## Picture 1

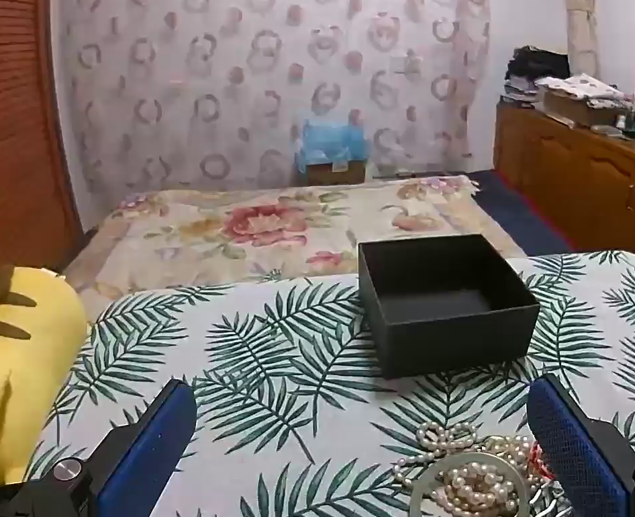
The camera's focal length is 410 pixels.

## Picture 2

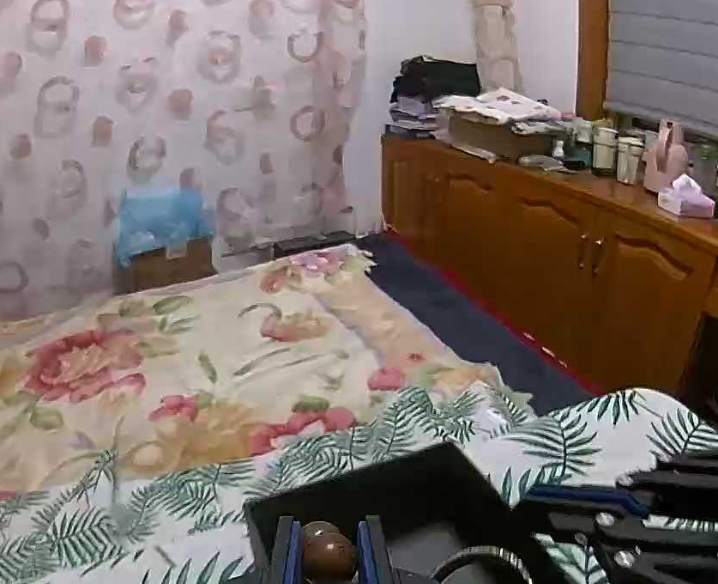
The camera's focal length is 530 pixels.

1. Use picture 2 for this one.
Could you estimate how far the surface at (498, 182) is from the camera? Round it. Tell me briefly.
About 68 inches.
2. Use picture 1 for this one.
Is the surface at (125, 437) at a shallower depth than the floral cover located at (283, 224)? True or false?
True
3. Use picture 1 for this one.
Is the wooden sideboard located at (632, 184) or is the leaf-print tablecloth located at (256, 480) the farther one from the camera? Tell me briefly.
The wooden sideboard is the farther one.
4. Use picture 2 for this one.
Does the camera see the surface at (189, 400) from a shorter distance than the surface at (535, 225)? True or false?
True
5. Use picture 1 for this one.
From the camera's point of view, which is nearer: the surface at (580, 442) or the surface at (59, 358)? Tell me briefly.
the surface at (580, 442)
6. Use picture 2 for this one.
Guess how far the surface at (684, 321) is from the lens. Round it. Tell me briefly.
The surface at (684, 321) sits about 47 inches away.
